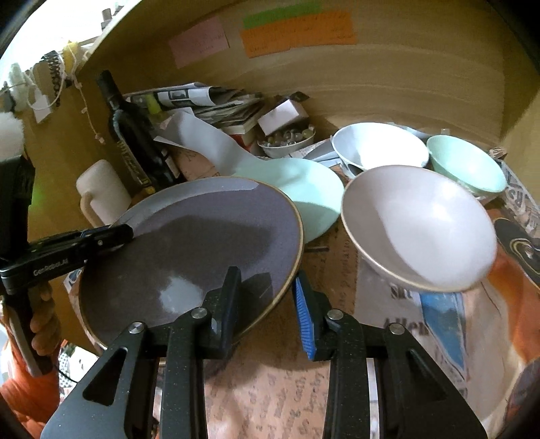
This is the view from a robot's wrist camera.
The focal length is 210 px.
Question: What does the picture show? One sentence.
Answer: A black gripper reaches over a cluttered table with a large dark dish, several pale bowls, a dark bottle and a white mug against a wooden backdrop.

Question: Distance of the white bowl at x=377, y=145 from the lens? Give it in metres.
Answer: 0.285

Question: depth of point x=386, y=377
Give it in metres.
Answer: 0.049

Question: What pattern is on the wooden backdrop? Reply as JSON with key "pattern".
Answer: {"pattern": "wood grain"}

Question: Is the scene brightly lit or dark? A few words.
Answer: Fairly brightly lit

